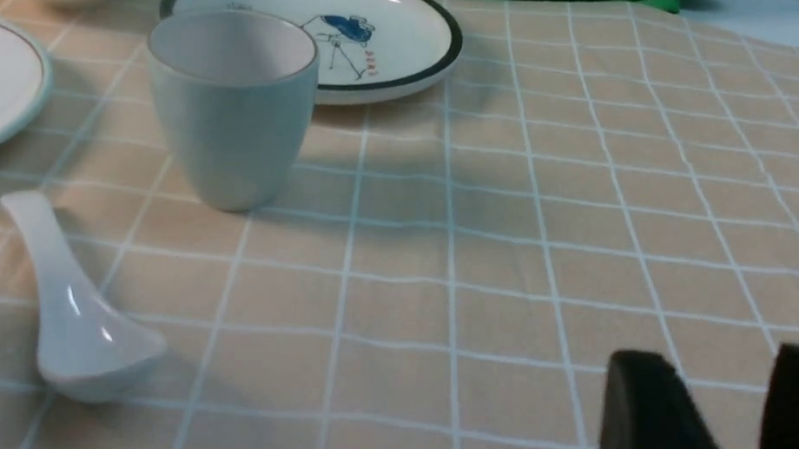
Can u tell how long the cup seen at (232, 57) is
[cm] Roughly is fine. 10 cm.
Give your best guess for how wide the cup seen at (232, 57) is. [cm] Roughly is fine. 7 cm.
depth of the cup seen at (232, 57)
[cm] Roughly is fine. 38 cm.
